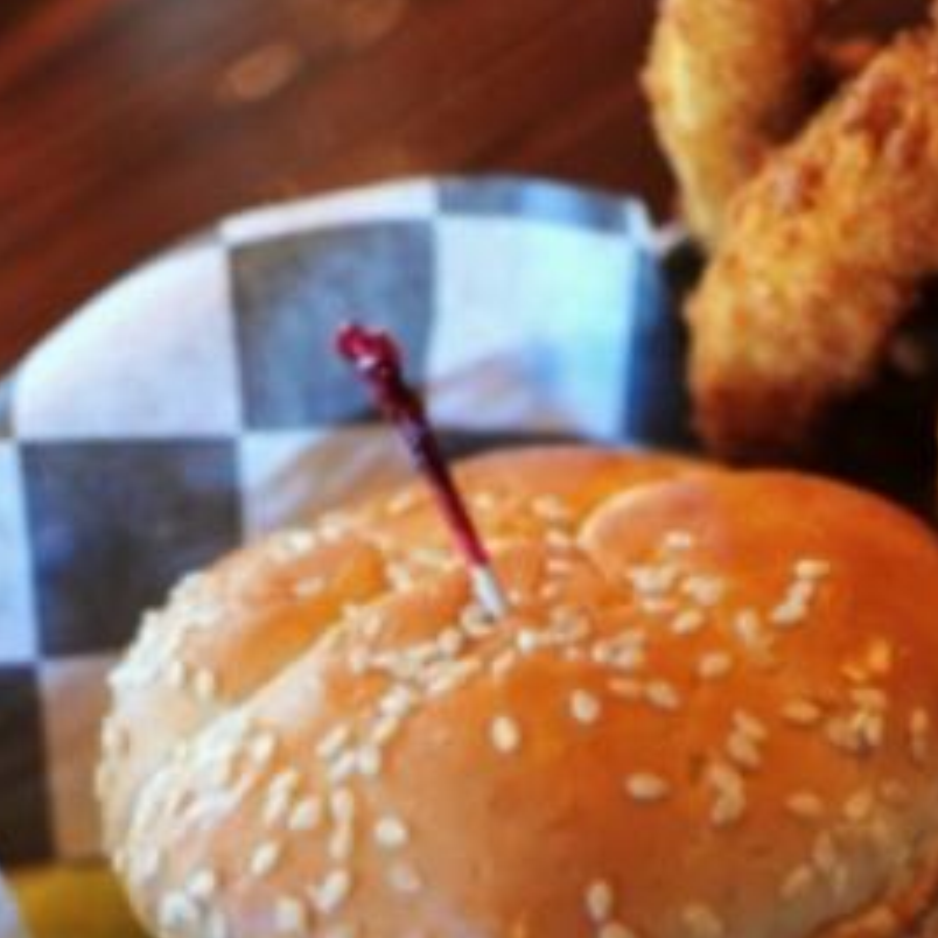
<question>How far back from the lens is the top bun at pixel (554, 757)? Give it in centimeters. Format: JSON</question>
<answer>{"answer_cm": 43.6}</answer>
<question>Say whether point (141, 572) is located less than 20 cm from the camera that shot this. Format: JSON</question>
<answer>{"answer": false}</answer>
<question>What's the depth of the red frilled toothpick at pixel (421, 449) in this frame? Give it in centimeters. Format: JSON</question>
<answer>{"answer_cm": 44.4}</answer>
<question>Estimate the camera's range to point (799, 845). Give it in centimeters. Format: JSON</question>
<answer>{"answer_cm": 43.6}</answer>
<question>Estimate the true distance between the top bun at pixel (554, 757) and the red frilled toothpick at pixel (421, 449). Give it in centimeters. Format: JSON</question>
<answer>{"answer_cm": 4.0}</answer>
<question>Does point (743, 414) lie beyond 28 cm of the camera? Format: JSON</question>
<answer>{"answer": true}</answer>
